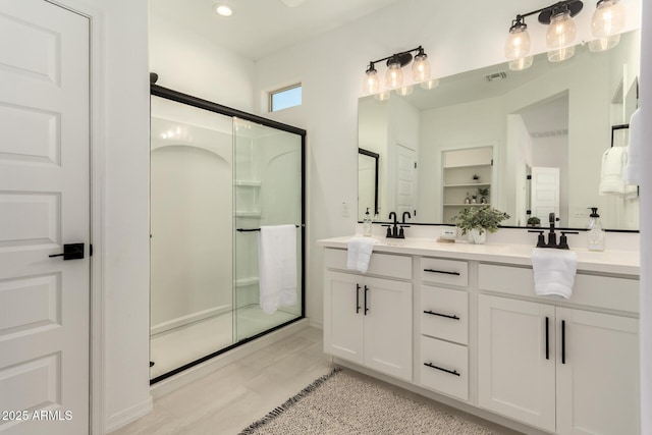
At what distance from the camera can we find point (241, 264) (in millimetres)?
2564

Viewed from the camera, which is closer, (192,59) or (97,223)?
(97,223)

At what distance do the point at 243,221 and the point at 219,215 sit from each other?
32.0 inches

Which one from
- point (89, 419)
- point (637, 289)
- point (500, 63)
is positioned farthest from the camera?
point (500, 63)

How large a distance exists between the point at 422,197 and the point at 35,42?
7.83ft

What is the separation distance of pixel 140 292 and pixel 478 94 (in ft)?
8.25

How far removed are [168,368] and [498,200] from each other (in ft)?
8.15

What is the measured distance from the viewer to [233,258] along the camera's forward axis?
2529mm

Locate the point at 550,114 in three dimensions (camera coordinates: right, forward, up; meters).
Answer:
(1.39, 1.93, 0.64)

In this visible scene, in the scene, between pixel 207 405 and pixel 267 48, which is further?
pixel 267 48

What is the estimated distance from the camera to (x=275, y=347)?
2.60 meters

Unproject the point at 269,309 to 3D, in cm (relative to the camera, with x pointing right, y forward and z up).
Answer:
(-46, 253, -74)

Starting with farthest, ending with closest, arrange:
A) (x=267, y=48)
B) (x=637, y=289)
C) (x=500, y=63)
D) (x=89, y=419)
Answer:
(x=267, y=48), (x=500, y=63), (x=89, y=419), (x=637, y=289)

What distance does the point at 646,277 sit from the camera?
18.3 inches

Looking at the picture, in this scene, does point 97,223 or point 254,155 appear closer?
point 97,223

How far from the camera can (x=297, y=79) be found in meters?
3.14

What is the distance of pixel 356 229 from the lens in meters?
2.76

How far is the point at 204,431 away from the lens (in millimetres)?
1629

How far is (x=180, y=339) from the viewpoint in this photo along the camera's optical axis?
8.54 feet

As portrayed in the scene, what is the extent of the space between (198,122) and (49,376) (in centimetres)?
215

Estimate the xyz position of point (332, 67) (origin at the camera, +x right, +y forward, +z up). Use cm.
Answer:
(6, 289, 139)

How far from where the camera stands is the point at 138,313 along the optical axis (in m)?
1.74

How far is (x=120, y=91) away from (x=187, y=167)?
52.6 inches
